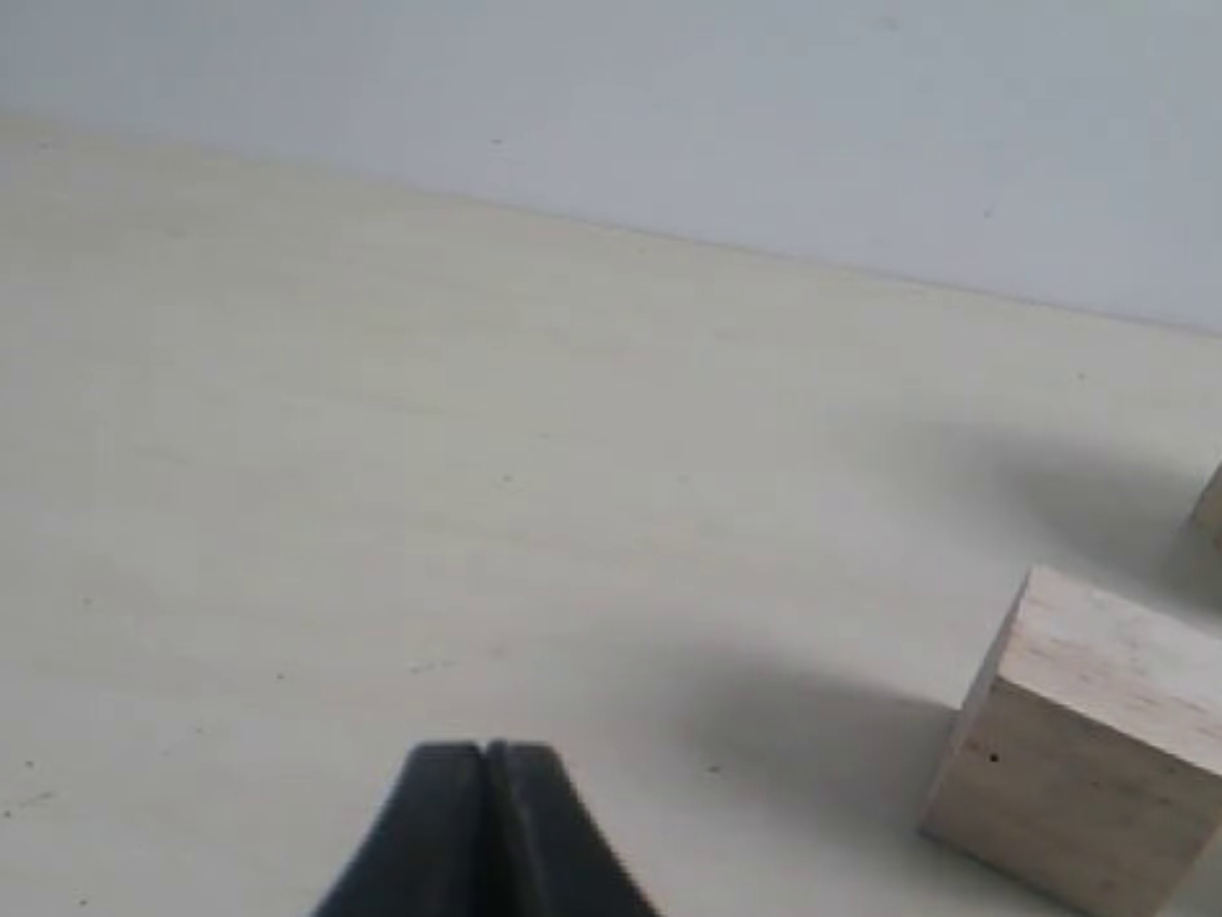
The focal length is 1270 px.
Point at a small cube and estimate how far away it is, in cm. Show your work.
Pixel: (1093, 768)
Opposite edges: (1033, 886), (1168, 617)
Apparent size = √((1168 − 1033)² + (886 − 617)²) = 301 px
Actual size ≈ 7.8 cm
Depth = focal length × actual size / apparent size = 1270 × 7.8 / 301 = 32.9 cm
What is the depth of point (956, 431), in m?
0.542
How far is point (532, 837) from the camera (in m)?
0.096
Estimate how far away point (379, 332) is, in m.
0.543
